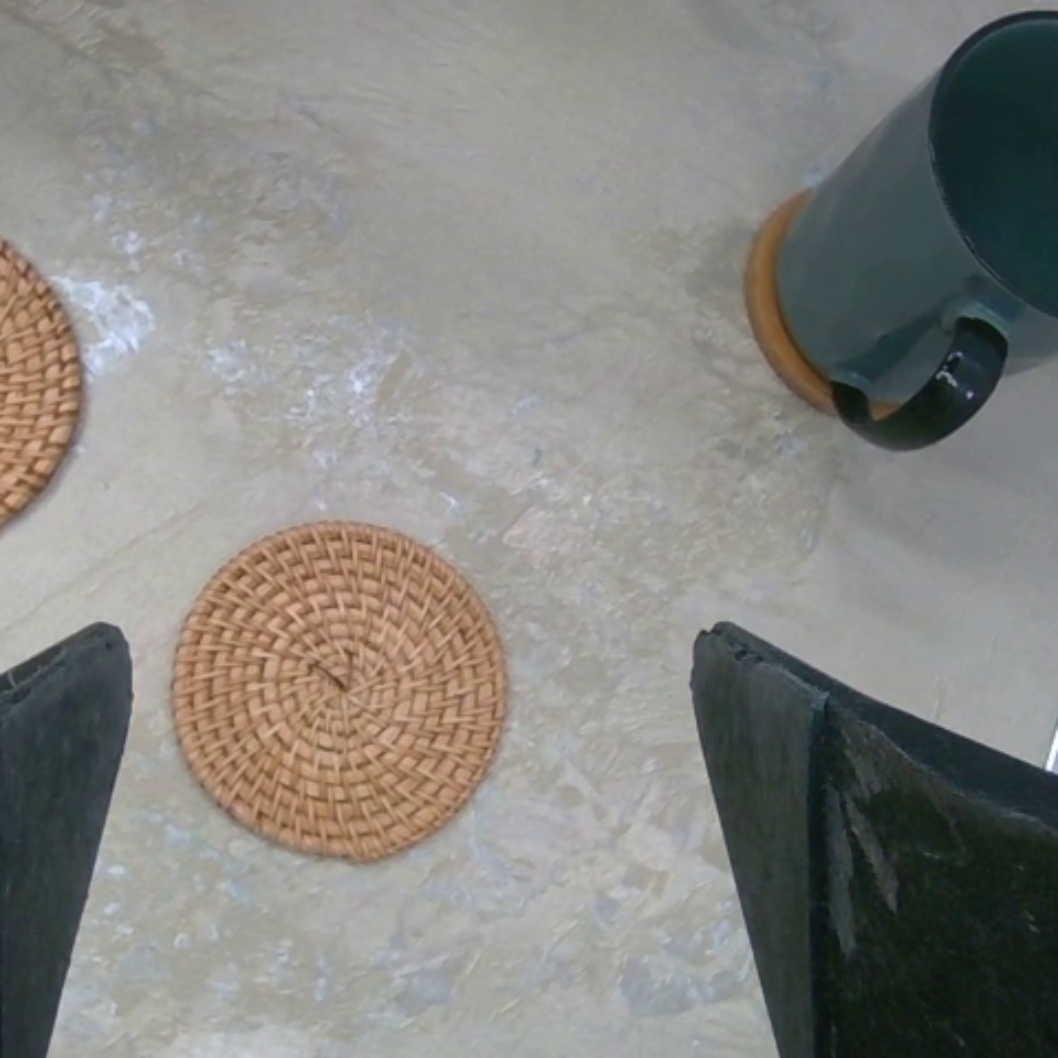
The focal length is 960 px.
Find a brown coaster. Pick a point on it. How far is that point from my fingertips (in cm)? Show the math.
Where the fingertips would meet: pixel (410, 642), depth ≈ 15.0 cm
Brown coaster: pixel (342, 660), depth ≈ 28.3 cm
Ahead = object depth - fingertip depth = 28.3 - 15.0 = 13.3 cm
Right of the fingertips ≈ -2.2 cm
Down from the fingertips ≈ 1.9 cm
Straight-line distance = √(ahead² + right² + down²) = √(13.3² + (-2.2)² + 1.9²) = 13.6 cm
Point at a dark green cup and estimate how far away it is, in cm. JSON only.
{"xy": [1010, 230], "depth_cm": 31.7}
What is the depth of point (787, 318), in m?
0.32
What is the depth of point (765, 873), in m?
0.12
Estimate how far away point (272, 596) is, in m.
0.28
